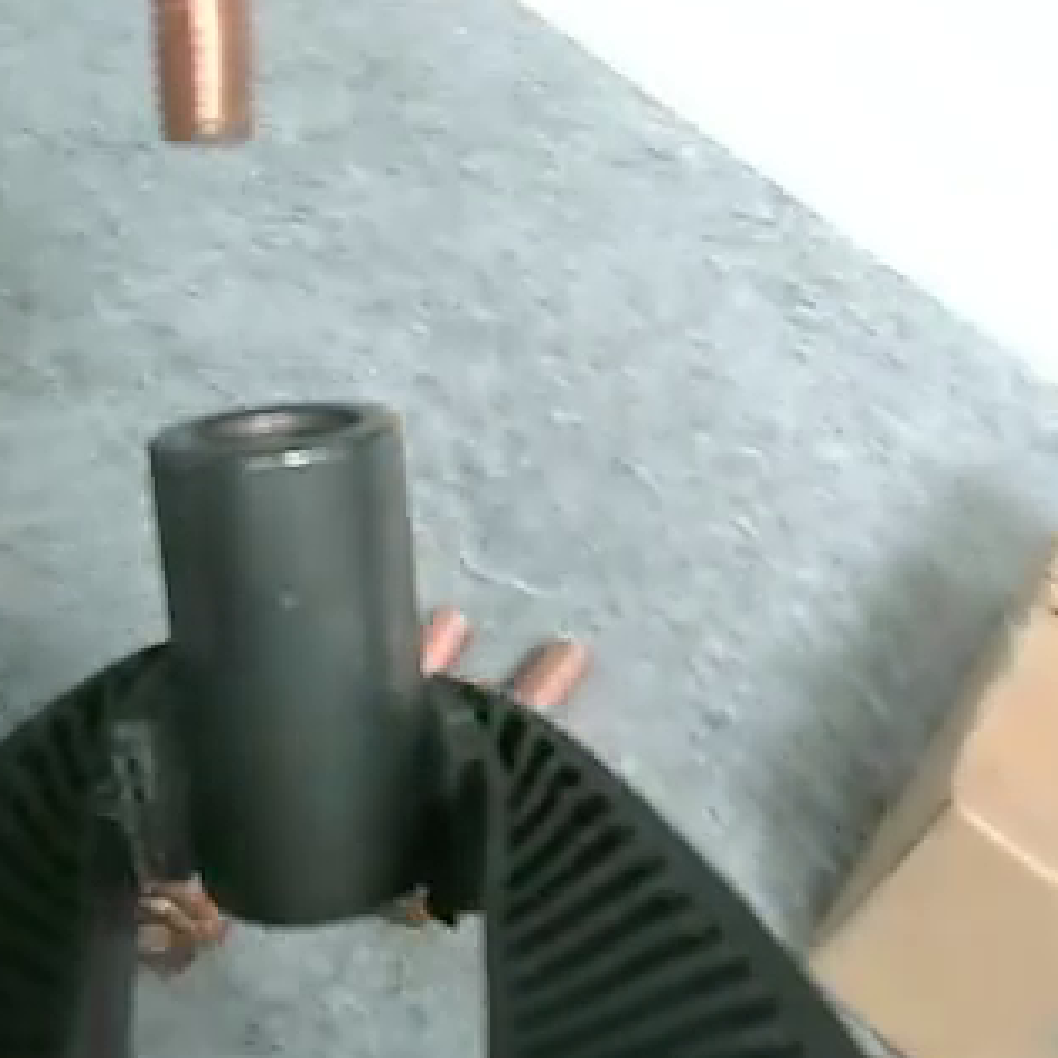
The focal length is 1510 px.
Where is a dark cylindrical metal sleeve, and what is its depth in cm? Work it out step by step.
Pixel: (280, 502)
Edges: (272, 411), (319, 923)
Apparent size = √((319 − 272)² + (923 − 411)²) = 514 px
Physical size ≈ 3.9 cm
Distance = focal length × physical size / apparent size = 1510 × 3.9 / 514 = 11.5 cm
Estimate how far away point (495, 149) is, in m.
0.457
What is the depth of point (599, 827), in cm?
10.6
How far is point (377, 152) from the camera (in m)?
0.431
